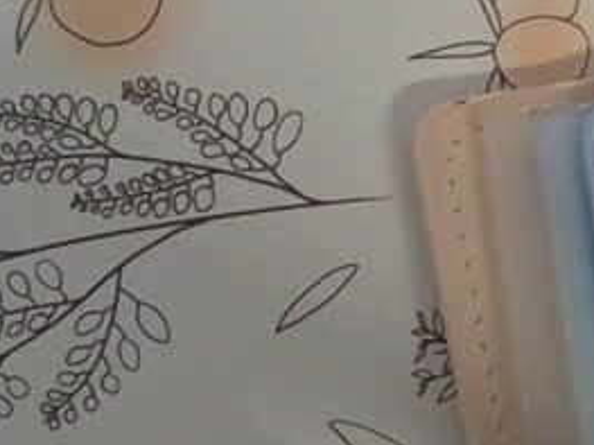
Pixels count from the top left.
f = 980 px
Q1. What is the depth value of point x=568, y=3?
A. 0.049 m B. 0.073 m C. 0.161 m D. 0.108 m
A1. D.

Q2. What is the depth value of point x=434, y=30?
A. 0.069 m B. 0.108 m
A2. B.

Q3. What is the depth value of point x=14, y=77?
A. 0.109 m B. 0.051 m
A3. A.

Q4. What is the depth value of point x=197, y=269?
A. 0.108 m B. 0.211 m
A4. A.

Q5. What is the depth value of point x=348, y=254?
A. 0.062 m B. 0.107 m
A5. B.

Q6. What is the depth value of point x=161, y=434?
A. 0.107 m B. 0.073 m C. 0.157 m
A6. A.

